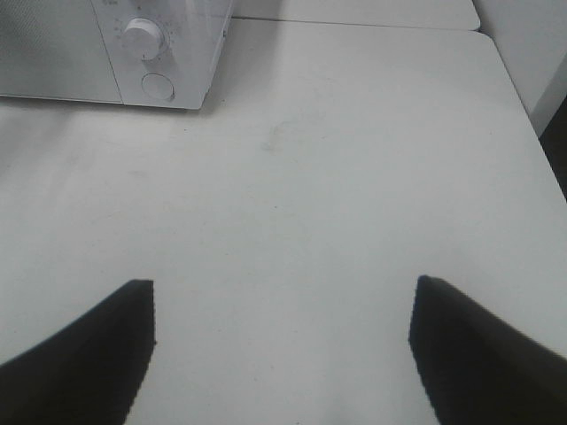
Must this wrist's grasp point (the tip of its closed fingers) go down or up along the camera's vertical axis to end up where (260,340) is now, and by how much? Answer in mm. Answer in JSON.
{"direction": "down", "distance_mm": 88}

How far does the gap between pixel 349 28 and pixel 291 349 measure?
0.51m

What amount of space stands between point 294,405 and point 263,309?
8.0 centimetres

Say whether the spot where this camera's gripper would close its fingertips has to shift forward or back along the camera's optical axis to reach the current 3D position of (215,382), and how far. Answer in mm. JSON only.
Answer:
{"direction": "forward", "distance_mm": 221}

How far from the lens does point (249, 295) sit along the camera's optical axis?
38.8cm

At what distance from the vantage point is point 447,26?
27.39 inches

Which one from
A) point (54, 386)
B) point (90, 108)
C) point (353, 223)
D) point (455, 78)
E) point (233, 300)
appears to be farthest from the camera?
point (455, 78)

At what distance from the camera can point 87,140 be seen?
1.665 feet

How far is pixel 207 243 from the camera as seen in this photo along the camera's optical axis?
1.385 feet

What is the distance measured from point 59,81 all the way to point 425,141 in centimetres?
42.7

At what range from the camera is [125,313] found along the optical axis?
9.7 centimetres

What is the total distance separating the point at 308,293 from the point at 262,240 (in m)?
0.07

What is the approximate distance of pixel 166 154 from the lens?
0.50 meters

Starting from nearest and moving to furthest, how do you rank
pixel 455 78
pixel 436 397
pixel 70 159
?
1. pixel 436 397
2. pixel 70 159
3. pixel 455 78

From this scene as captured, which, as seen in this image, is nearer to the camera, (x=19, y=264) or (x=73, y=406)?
(x=73, y=406)

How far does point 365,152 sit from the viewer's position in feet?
1.67

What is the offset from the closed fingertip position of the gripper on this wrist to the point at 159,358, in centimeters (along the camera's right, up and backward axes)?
(-9.8, -9.8, -23.2)

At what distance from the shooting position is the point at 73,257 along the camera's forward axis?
40.8 centimetres

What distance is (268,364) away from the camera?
351mm

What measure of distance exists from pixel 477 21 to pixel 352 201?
17.53 inches

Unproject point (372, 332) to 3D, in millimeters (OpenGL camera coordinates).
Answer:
(74, -115, -371)

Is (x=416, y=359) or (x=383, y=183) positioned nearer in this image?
(x=416, y=359)

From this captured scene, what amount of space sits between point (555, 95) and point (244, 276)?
0.44 m

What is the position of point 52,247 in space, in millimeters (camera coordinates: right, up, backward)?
(-214, -49, -415)

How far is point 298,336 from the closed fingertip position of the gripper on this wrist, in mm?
261

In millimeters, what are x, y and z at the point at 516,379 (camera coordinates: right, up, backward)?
(38, -30, -74)
